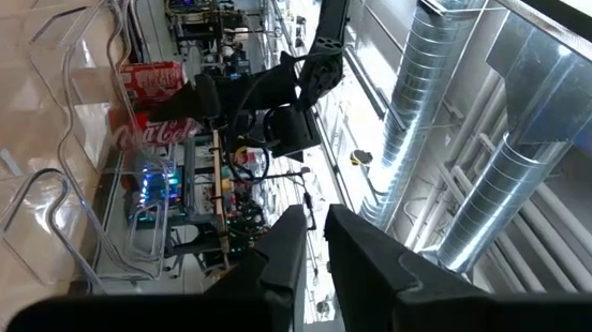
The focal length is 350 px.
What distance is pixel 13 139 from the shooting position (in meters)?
0.30

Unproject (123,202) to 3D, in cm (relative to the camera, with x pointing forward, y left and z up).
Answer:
(50.4, 25.6, -5.5)

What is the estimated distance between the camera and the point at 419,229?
3.53 m

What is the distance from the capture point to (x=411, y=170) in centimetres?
366.6

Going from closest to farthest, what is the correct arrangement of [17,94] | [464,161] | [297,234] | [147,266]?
[297,234] → [17,94] → [147,266] → [464,161]

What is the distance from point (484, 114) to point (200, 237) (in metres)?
2.77

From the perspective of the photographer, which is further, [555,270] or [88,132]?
[555,270]

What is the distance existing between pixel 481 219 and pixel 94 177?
2410 mm

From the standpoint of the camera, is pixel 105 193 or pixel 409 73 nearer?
pixel 105 193

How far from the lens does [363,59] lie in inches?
170.00

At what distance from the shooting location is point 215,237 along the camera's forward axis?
3.55 m

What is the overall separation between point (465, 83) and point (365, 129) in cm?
137.0

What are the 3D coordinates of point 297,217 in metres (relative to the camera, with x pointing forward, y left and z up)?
(0.096, 0.000, -0.014)

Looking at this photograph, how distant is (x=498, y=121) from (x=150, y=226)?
106.33 inches

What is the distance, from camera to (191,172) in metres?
3.52

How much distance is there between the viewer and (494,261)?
2.51 meters

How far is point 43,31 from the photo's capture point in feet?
0.82

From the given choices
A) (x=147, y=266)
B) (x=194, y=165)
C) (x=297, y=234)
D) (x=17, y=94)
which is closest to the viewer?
(x=297, y=234)

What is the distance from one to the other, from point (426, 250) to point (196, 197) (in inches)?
90.53

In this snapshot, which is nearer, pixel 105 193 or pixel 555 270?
pixel 105 193

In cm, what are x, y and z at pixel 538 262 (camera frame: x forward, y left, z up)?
(222.8, -149.0, -59.7)

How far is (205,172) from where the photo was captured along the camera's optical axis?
3625 millimetres

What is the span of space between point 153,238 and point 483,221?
2.39 metres
